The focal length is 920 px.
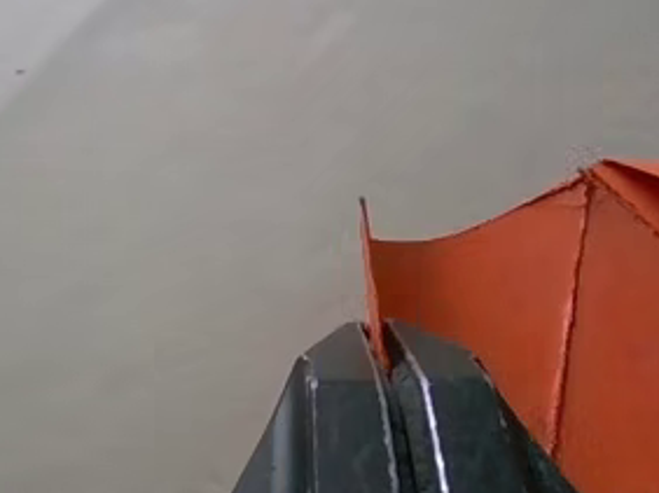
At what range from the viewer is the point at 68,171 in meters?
0.150

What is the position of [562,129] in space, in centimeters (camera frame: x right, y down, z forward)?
(3.6, -1.8, 14.5)

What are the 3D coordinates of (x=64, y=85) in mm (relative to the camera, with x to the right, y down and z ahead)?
(-47, -28, 164)

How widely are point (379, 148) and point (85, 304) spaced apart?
5.1 centimetres

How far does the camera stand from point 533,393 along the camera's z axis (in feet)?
0.369

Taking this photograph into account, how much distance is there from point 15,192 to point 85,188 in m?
0.012

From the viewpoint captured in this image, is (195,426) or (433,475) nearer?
(433,475)

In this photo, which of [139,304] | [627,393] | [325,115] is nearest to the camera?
[627,393]

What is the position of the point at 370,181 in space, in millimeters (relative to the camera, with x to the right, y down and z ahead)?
(6, -10, 142)

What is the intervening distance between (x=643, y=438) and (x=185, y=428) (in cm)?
5.6

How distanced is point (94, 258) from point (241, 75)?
0.043 m

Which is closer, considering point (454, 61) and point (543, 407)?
point (543, 407)

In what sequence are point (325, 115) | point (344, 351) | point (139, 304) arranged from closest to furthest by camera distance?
point (344, 351), point (139, 304), point (325, 115)

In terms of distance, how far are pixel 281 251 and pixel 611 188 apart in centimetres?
4.7

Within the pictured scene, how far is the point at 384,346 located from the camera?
0.098 m

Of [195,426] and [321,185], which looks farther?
[321,185]

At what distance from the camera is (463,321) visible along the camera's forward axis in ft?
0.395

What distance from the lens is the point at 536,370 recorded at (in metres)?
0.114

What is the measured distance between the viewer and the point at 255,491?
6.9cm

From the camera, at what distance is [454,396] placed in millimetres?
75

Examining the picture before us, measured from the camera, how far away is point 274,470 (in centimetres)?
7.0

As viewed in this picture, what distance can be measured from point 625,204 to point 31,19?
0.115 meters

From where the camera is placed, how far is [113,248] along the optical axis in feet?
0.456
